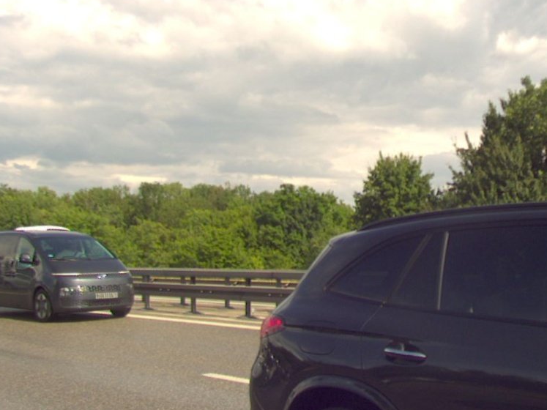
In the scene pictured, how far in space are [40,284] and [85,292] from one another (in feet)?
2.97

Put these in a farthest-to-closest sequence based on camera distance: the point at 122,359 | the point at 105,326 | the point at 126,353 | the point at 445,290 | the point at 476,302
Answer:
1. the point at 105,326
2. the point at 126,353
3. the point at 122,359
4. the point at 445,290
5. the point at 476,302

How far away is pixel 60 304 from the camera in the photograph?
15735mm

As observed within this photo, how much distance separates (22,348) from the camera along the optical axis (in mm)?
11668

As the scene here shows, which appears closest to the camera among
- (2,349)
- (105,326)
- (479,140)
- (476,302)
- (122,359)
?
(476,302)

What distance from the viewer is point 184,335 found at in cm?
1298

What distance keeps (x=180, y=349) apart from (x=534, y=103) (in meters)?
32.9

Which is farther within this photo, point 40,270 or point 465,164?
point 465,164

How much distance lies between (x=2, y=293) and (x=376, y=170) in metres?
31.9

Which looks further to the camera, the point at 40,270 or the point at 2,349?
the point at 40,270

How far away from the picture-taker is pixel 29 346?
11.9 metres

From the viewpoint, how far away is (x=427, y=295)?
12.8 ft

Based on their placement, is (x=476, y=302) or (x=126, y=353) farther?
(x=126, y=353)

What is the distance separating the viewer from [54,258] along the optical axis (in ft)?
59.4

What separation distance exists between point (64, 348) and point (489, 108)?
122 ft

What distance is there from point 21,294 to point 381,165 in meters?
32.8

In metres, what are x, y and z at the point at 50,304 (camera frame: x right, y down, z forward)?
(-4.60, 2.05, 15.71)

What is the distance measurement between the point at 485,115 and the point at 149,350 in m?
37.1

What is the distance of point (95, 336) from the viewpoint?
1308cm

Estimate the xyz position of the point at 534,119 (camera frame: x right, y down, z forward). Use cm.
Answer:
(1520, -479, 4133)

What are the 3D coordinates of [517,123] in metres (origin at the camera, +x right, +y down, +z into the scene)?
(14.55, -4.73, 42.61)

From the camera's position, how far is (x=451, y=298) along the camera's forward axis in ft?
12.5

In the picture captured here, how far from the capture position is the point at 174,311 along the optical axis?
19.3 meters
